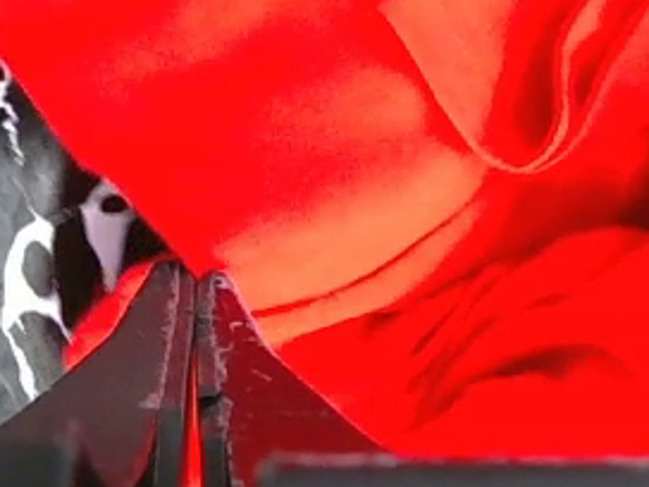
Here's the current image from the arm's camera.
point (375, 282) depth value = 0.21 meters
viewer distance to point (638, 282) = 0.22 meters
point (91, 211) camera range = 0.18 meters
point (485, 290) camera depth = 0.22 meters
estimated depth of point (478, 127) = 0.21 meters
lens-to-point (184, 418) distance = 0.09 meters
point (17, 385) depth = 0.19 meters
